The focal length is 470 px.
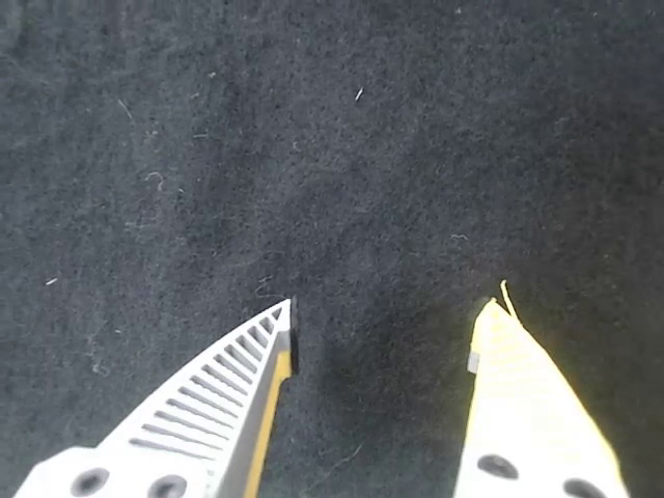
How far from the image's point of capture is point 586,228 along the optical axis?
5.44 inches

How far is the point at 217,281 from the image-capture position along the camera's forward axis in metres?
0.142

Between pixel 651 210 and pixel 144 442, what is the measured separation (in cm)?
14.5

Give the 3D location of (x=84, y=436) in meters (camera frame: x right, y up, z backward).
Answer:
(-0.071, -0.058, -0.142)

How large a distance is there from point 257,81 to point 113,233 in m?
0.065

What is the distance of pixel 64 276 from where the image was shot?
14.6cm

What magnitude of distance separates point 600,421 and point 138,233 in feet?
0.476

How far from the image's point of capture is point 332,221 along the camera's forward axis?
0.142 meters

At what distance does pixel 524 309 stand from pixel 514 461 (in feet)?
0.230

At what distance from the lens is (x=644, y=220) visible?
0.451ft

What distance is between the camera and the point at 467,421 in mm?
135

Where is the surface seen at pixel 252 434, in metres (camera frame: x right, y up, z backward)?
(-0.013, -0.036, -0.089)

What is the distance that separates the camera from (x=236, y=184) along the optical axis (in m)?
0.144

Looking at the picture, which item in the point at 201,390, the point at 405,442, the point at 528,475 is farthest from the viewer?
the point at 405,442

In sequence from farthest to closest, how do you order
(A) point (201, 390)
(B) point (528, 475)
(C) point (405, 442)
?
1. (C) point (405, 442)
2. (A) point (201, 390)
3. (B) point (528, 475)

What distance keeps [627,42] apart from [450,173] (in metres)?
0.067

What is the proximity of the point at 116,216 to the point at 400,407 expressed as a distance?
0.337 ft

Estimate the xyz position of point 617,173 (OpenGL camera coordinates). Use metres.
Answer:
(0.087, 0.020, -0.139)

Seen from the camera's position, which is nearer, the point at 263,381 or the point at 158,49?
the point at 263,381

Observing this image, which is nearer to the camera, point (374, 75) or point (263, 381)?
point (263, 381)

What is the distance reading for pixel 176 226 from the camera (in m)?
0.144

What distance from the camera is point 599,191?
13.9 centimetres

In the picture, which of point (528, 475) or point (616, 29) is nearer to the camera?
point (528, 475)
